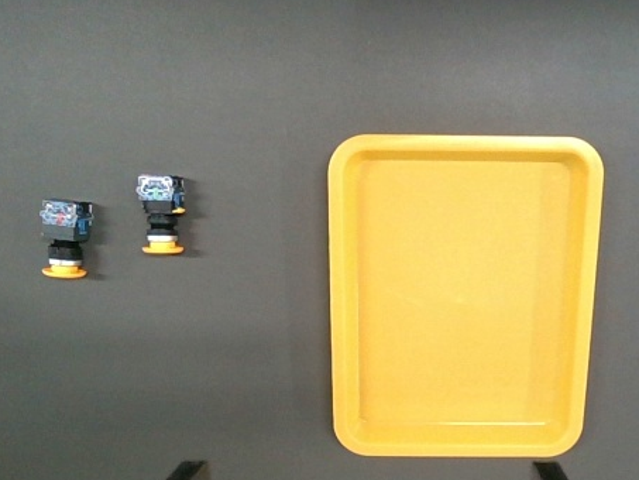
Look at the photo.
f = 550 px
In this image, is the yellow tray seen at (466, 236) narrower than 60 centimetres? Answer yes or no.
Yes.
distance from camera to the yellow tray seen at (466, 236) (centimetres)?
56.4 centimetres.
